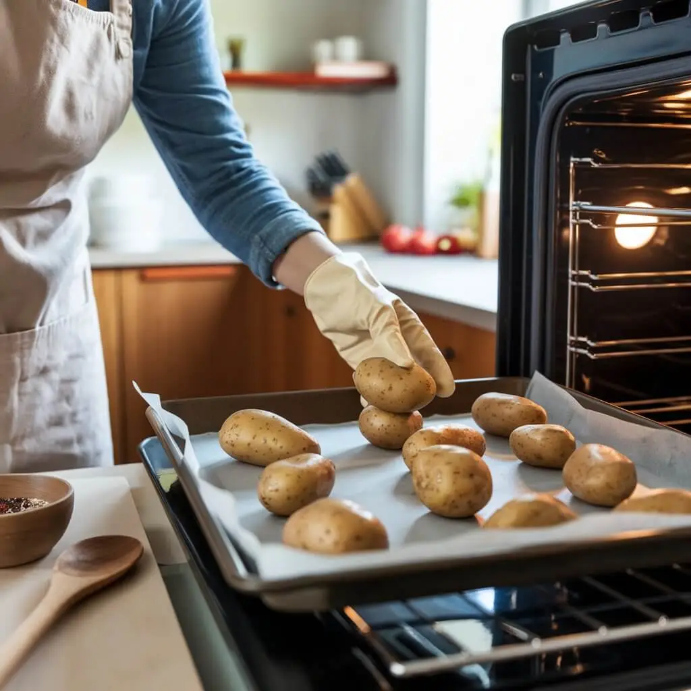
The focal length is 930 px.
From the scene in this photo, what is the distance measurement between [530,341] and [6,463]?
2.36 feet

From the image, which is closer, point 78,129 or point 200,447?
point 200,447

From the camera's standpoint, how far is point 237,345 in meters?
3.01

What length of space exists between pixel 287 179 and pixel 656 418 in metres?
2.71

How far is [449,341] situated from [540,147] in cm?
109

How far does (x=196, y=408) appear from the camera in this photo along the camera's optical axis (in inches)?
41.9

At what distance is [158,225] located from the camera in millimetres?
3330

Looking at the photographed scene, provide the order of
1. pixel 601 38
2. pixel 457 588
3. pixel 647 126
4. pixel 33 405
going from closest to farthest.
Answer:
pixel 457 588 < pixel 601 38 < pixel 647 126 < pixel 33 405

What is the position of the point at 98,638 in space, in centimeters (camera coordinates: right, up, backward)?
(-18, -21, -68)

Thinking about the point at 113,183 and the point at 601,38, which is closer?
the point at 601,38

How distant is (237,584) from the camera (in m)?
0.58

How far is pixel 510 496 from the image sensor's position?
0.90 metres

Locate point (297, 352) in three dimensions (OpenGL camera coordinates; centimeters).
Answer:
(-15, -2, -294)

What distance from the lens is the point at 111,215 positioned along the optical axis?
314 cm

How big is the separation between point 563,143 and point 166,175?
2.69 metres

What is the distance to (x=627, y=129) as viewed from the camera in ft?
3.55

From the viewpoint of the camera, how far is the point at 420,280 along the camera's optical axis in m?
2.40

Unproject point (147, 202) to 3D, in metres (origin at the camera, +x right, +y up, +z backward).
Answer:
(-0.69, 0.50, -3.23)

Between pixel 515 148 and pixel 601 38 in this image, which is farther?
pixel 515 148

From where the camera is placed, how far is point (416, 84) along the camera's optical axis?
331 cm

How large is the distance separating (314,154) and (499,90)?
84 centimetres

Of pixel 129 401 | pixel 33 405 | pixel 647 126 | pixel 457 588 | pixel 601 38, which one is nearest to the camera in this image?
pixel 457 588

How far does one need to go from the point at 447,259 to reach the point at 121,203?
1.12 m
